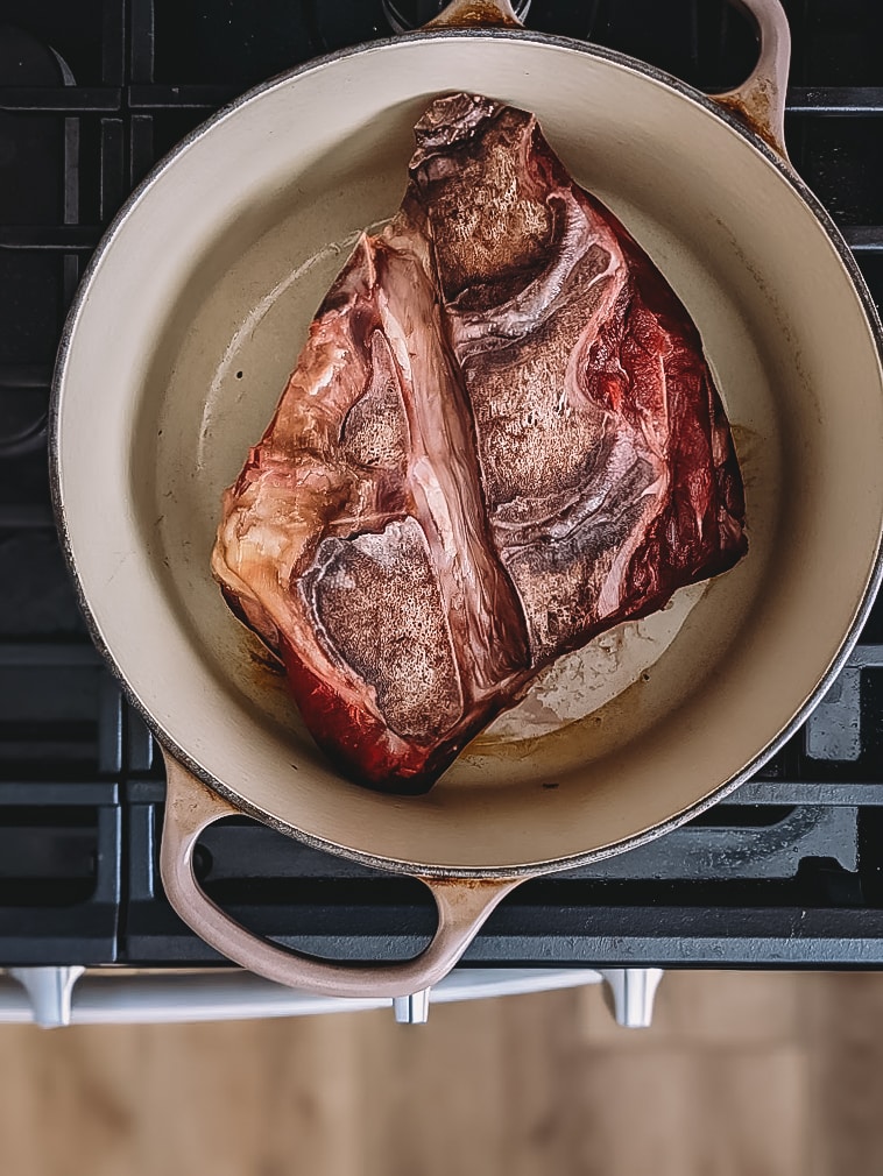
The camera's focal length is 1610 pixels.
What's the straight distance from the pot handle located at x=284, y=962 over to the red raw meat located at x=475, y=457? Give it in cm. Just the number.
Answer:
16.7
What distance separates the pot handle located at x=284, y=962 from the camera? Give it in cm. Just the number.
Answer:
48.3
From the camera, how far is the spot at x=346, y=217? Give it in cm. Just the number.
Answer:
57.0
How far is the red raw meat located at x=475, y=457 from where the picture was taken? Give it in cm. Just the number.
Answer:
51.1
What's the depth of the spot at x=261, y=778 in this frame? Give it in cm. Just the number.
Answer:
51.3
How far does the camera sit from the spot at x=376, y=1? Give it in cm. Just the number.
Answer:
55.0
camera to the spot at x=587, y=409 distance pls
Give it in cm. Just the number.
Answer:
50.3
